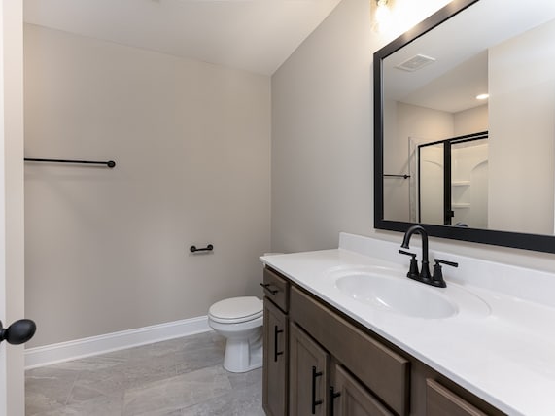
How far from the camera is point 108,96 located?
210 centimetres

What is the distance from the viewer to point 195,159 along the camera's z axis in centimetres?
239

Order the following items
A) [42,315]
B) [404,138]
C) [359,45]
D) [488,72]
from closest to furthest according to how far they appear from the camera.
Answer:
[488,72], [404,138], [359,45], [42,315]

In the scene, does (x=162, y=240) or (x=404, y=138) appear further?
(x=162, y=240)

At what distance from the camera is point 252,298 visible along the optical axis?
82.7 inches

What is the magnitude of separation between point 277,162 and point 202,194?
744 millimetres

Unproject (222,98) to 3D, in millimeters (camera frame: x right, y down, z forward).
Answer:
(-497, -987, 2476)

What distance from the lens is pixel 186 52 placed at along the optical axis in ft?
7.36

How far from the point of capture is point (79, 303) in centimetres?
206

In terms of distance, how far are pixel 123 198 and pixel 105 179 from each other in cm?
19

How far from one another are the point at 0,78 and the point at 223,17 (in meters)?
1.64

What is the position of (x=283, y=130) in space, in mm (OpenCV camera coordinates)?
(55, -691, 2441)

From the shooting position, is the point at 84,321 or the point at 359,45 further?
the point at 84,321

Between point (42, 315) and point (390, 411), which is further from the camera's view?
point (42, 315)

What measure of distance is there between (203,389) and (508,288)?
1713mm

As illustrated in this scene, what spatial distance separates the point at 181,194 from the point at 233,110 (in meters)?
0.91

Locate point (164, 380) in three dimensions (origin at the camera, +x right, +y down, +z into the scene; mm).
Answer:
(-734, 1128, 1798)

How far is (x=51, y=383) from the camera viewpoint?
5.85 ft

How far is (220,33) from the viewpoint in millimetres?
2019

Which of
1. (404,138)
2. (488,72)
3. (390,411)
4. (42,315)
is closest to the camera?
(390,411)

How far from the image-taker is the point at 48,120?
194 cm

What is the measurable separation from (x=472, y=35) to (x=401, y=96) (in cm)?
35

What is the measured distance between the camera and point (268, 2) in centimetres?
172
